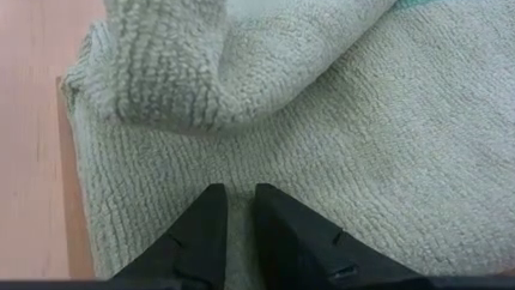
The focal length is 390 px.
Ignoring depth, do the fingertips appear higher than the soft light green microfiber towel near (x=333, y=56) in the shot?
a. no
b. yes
a
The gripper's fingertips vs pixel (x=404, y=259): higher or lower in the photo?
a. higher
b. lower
a
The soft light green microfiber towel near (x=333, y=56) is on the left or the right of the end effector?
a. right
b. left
a
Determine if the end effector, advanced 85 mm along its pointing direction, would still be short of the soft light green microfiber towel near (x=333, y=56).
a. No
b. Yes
a
